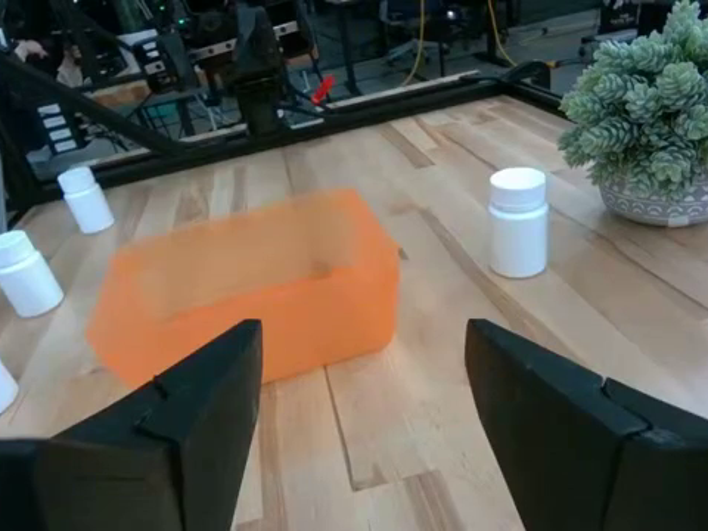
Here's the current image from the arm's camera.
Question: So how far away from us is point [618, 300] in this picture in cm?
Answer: 32.4cm

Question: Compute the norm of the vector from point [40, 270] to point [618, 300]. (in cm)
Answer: 46.5cm

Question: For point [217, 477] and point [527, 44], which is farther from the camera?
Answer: Point [527, 44]

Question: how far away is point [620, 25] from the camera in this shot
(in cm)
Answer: 393.9cm

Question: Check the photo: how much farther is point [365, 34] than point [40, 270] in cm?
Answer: 376.1cm

